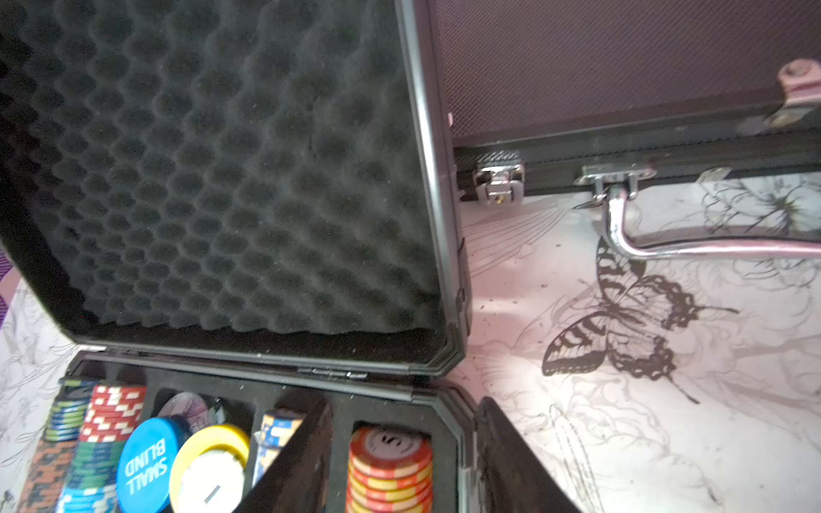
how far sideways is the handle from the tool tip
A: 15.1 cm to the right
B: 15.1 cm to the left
A

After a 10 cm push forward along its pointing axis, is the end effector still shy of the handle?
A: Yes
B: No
B

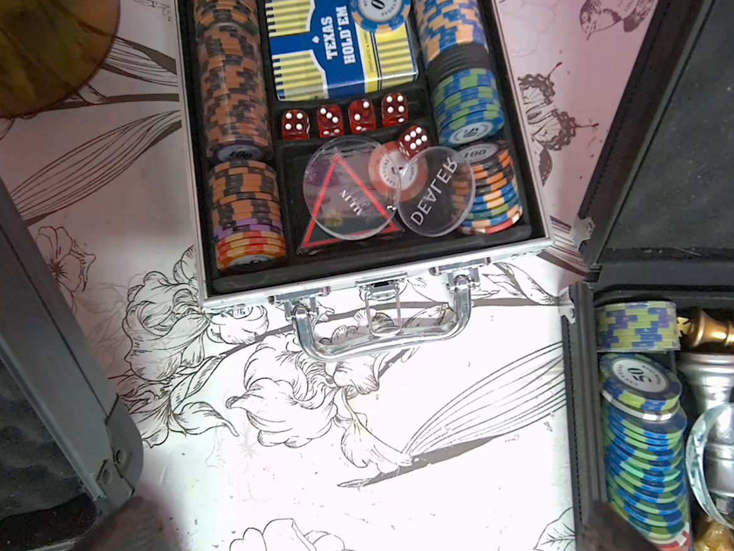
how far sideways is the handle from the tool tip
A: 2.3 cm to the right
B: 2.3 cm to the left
A

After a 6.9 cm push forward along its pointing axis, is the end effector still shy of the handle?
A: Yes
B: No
A

